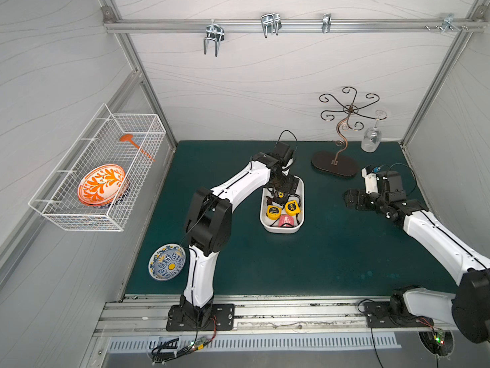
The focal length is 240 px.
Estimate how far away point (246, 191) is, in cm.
59.9
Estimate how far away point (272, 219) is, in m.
0.952
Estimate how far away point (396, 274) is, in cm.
83.5
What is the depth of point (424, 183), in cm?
114.0
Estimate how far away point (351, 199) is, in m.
0.789
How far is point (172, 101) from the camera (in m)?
1.069
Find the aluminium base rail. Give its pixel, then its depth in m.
(382, 311), 0.759 m
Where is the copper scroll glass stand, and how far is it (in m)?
(326, 162), 1.136 m
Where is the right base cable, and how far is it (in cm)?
(362, 300), 76.0 cm
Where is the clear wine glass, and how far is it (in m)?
(372, 138), 0.966 m
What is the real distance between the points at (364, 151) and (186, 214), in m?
0.718
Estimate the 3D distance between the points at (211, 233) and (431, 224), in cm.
48.9
